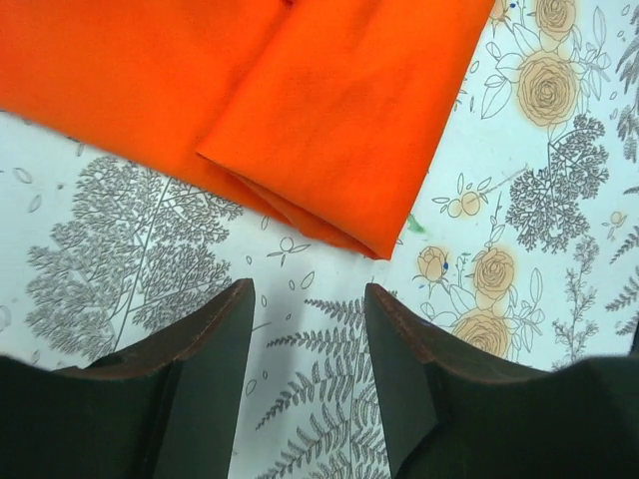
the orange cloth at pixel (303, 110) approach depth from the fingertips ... 0.050 m
